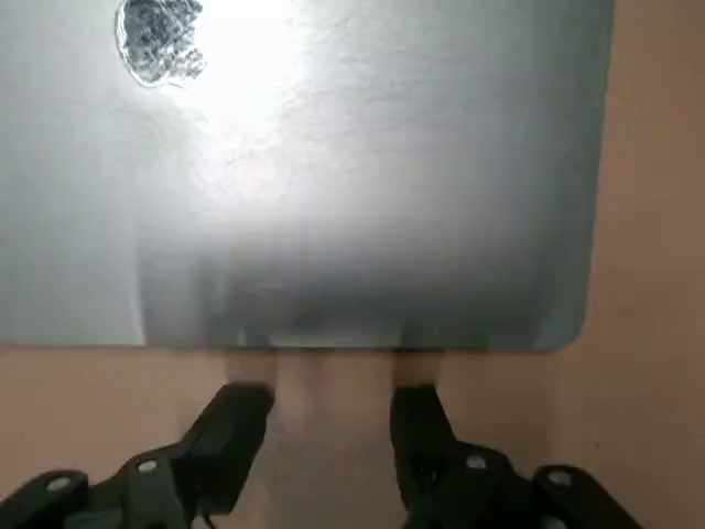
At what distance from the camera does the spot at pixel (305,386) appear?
16.2 cm.

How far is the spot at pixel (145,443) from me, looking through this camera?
16.2 cm.

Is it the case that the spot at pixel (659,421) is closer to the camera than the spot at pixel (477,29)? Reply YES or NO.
NO.

